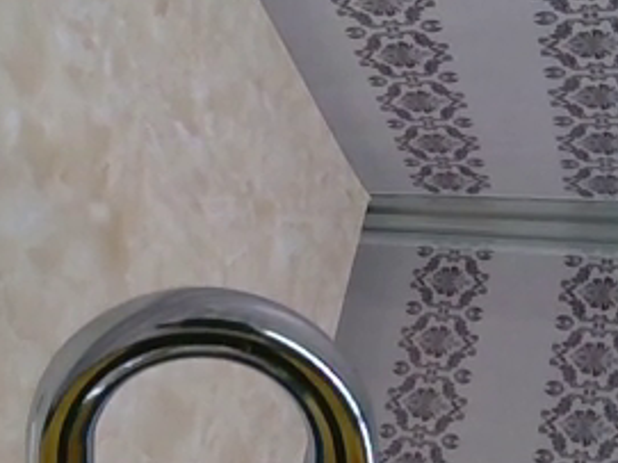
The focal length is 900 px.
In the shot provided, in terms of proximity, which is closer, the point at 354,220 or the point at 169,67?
the point at 169,67

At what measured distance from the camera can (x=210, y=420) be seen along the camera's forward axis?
59.2 cm

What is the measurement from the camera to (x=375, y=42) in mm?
689

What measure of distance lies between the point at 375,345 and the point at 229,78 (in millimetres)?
349

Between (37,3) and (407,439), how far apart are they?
0.53 m

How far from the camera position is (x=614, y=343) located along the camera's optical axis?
2.569 feet

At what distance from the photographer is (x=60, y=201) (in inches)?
17.17

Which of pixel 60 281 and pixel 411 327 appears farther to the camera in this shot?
pixel 411 327

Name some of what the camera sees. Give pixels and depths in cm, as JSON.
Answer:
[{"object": "chrome shackle", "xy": [201, 327], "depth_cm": 8.0}]

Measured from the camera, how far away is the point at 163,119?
1.704ft

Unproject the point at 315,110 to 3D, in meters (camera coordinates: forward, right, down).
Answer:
(0.722, 0.003, -0.095)

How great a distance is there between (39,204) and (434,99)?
0.40m

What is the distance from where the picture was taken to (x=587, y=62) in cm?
66.4

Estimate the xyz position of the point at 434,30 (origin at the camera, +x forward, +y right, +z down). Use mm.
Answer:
(664, 87, -142)

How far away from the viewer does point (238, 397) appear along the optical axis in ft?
2.06

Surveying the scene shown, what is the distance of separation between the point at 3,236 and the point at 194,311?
1.132 ft

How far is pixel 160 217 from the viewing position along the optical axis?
0.52 metres

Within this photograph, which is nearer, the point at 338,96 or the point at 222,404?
the point at 222,404
